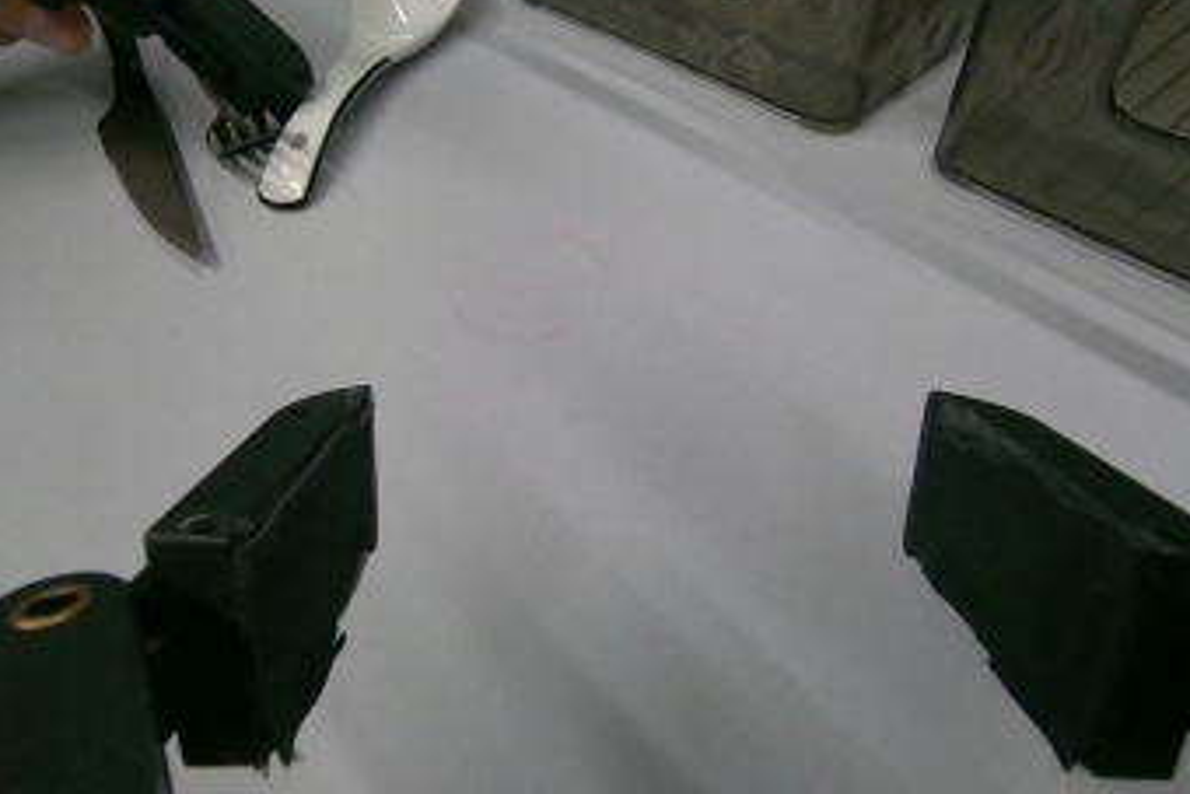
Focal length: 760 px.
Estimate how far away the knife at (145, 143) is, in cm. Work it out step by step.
Real size ≈ 2.1 cm
Edge pixels: (109, 159), (170, 134)
Apparent size = sqrt((170 - 109)^2 + (159 - 134)^2) = 66 px
Depth = focal length * real size / apparent size = 760 * 2.1 / 66 = 24.2 cm
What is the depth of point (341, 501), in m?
0.08
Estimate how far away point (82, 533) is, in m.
0.16
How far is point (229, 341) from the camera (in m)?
0.19
